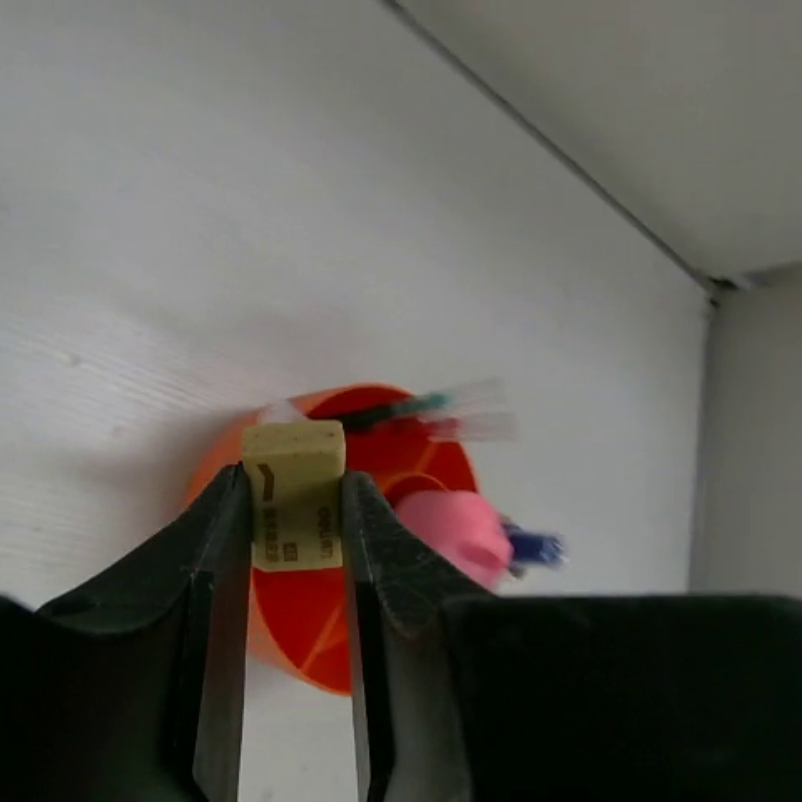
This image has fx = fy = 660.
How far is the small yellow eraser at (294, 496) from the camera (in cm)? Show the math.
Actual size ≈ 3.2 cm
Endpoints: (294, 423), (294, 568)
Apparent size = 568 − 423 = 145 px
Distance from the camera = focal length × actual size / apparent size = 660 × 3.2 / 145 = 14.6 cm
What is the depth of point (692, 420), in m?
0.709
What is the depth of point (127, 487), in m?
0.338
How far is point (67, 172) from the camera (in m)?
0.332
